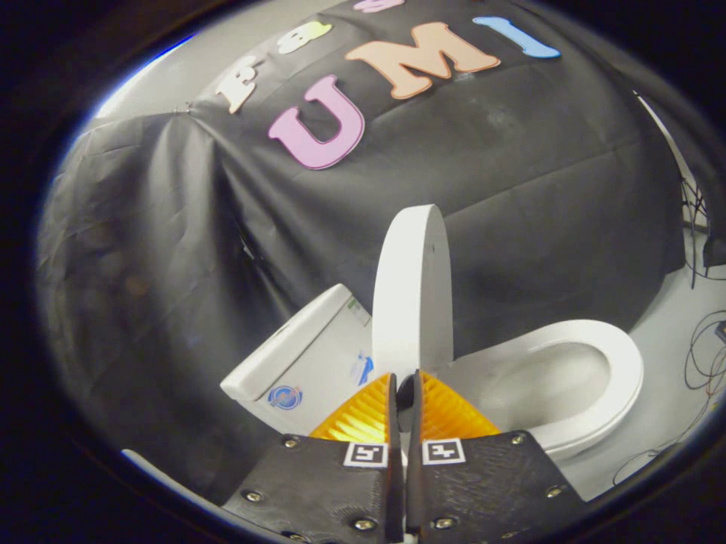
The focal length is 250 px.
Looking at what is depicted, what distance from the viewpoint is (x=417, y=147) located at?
22.05 inches

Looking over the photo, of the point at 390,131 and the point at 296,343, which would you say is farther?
the point at 390,131

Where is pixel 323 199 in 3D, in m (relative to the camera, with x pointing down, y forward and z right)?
(-0.259, 0.739, -0.130)

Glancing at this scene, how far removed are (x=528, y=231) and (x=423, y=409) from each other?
2.010 feet

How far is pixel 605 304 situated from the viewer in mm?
474

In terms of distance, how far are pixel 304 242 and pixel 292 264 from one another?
0.091 meters

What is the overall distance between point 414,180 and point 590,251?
0.534 metres

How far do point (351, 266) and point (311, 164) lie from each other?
398 millimetres

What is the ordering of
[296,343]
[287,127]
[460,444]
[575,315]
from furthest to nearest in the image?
[287,127] → [575,315] → [296,343] → [460,444]

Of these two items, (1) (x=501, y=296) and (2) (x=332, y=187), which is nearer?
(1) (x=501, y=296)

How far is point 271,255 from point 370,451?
78.4cm

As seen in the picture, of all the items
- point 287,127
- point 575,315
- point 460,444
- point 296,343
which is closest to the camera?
point 460,444

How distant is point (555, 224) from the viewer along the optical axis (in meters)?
0.481

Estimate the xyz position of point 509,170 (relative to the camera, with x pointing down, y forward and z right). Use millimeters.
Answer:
(-297, 486, 346)

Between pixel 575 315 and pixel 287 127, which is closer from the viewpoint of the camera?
pixel 575 315

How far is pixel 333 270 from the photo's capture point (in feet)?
2.717

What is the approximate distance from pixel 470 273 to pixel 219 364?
826 millimetres

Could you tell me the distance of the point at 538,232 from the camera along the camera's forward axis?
1.680 ft

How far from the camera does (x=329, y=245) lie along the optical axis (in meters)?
0.798

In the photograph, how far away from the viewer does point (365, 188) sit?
0.671m

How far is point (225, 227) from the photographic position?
738 mm

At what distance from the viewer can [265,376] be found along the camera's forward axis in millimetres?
284

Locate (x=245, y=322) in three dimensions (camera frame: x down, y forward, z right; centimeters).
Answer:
(17.1, 69.9, -37.2)
